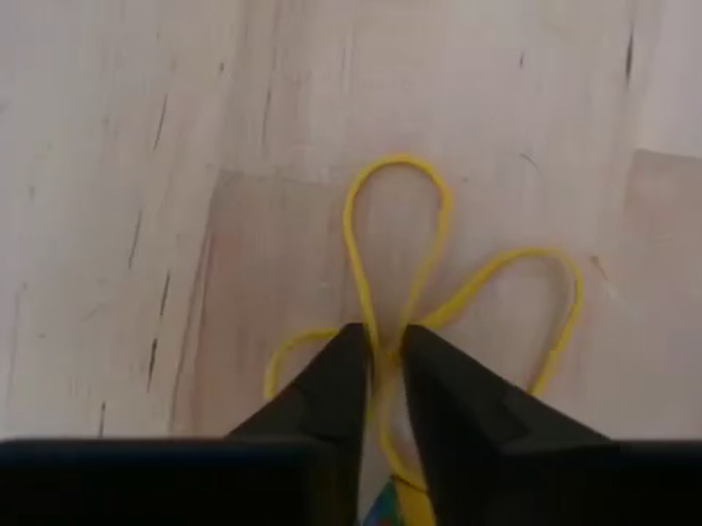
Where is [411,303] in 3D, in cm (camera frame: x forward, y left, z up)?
(10.8, -1.4, -0.9)

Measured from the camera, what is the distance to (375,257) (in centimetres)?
10.7

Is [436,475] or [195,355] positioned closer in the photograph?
[436,475]

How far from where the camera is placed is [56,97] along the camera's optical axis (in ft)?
0.331

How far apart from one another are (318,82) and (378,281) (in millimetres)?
46

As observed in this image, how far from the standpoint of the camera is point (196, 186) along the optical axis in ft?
0.341

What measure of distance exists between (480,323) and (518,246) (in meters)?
0.020

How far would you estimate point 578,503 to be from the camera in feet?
0.132

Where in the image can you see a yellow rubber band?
(380, 348)

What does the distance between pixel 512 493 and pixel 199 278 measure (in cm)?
7.8

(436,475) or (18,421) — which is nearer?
(436,475)

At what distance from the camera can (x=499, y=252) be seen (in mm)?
108

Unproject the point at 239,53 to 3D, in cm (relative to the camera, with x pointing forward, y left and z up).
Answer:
(10.1, 2.4, 4.5)

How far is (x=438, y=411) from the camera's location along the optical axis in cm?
7.8

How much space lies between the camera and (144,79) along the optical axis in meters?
0.101

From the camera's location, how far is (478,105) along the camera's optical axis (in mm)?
104
